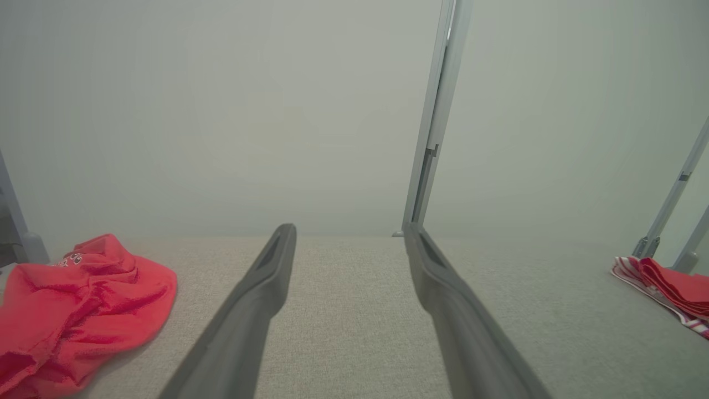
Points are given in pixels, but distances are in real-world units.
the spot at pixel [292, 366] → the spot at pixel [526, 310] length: 11 inches.
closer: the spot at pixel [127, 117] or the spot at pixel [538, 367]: The spot at pixel [538, 367].
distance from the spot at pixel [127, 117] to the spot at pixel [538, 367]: 32 inches.
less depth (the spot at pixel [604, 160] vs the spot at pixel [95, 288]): The spot at pixel [95, 288].
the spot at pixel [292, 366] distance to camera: 9 inches.
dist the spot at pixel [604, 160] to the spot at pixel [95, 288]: 47 inches.
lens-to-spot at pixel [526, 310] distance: 13 inches.
